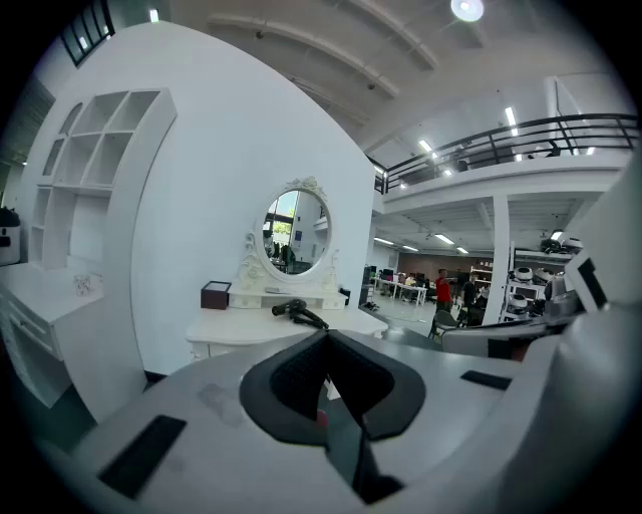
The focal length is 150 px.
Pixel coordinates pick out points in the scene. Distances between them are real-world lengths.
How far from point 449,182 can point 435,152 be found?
92.7 centimetres

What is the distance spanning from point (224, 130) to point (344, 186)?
92.8 centimetres

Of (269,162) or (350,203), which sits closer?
(269,162)

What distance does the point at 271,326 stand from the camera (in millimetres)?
607

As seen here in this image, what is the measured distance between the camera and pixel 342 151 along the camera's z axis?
1075 millimetres

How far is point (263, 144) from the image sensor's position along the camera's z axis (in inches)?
31.63

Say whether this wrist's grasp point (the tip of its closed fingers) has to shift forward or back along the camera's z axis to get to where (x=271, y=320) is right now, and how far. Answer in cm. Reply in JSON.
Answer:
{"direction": "forward", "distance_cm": 55.3}

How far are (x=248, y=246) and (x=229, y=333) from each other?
0.493 meters

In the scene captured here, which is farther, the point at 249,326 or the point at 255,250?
the point at 255,250

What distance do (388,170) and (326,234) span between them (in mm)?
3454

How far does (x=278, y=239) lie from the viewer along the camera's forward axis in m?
0.928

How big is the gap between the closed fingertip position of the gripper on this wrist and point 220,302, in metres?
0.758

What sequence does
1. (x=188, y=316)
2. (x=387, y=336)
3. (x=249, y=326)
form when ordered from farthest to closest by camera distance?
(x=387, y=336) → (x=188, y=316) → (x=249, y=326)

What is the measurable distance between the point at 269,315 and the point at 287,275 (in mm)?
289

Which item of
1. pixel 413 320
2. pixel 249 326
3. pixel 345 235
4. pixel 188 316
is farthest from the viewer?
pixel 413 320

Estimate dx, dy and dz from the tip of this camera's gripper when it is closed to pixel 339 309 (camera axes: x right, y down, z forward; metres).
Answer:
(0.100, 0.292, 0.869)

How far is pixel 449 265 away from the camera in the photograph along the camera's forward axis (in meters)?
4.520

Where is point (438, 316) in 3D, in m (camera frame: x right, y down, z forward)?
(2.047, 1.045, 2.214)

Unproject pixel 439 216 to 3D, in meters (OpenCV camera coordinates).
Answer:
(2.798, -1.003, 3.059)

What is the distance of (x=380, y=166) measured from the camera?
3.369 meters

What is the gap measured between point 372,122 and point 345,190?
4.491m

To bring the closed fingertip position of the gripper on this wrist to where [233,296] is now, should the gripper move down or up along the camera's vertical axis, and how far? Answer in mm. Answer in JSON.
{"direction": "down", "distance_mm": 145}

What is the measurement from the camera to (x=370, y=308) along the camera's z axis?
4.029 meters

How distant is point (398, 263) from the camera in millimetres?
5546

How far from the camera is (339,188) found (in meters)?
1.078

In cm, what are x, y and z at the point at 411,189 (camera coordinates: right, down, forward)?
(174.1, -135.7, 259.6)
